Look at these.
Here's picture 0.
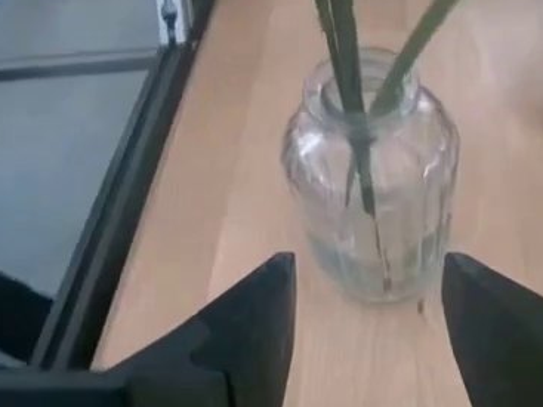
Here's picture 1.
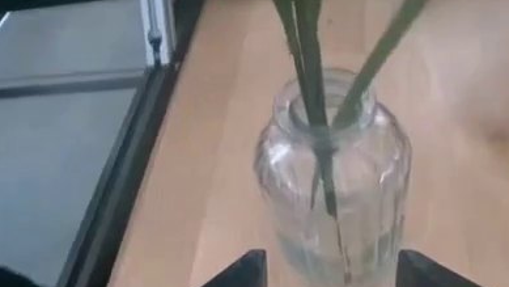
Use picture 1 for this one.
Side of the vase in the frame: right.
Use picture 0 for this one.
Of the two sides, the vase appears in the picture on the right.
